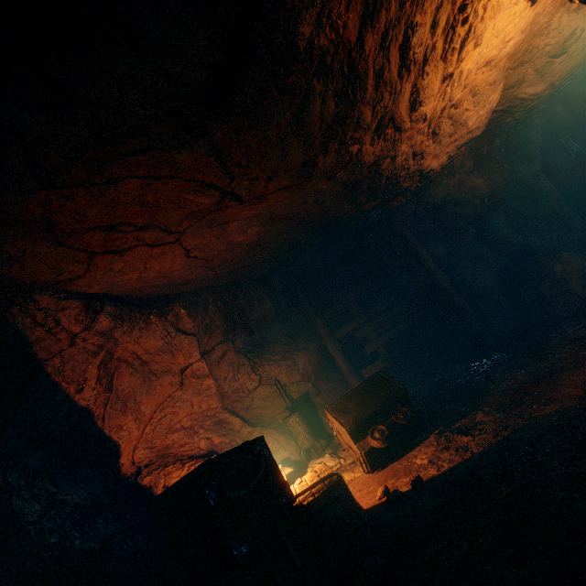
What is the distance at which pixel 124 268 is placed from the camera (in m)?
4.81

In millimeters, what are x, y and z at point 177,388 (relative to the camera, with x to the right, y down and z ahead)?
(-2868, 2369, 7254)

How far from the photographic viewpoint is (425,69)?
3996 millimetres

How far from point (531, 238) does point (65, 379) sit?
12682 millimetres

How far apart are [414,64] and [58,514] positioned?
26.1ft

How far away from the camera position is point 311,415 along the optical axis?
8812 mm

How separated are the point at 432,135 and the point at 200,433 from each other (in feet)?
27.4

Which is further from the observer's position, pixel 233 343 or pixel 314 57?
pixel 233 343

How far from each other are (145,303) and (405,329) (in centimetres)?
667

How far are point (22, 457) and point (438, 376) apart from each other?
8745 mm

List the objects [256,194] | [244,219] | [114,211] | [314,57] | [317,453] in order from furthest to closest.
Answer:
[317,453]
[244,219]
[256,194]
[114,211]
[314,57]

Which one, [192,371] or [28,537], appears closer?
[28,537]

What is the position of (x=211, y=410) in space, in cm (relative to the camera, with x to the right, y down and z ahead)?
(-219, 317, 791)

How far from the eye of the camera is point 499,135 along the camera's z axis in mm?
7922

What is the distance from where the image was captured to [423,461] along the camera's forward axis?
15.2ft

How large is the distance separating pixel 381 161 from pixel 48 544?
711 centimetres

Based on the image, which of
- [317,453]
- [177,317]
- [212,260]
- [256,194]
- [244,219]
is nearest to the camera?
[256,194]

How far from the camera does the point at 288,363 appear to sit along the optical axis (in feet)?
29.3

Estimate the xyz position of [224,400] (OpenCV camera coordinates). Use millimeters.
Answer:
(-1959, 3090, 8414)

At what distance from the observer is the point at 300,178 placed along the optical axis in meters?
4.12

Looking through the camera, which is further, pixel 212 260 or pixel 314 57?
pixel 212 260

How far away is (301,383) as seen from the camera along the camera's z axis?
902cm

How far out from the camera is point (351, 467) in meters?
5.87
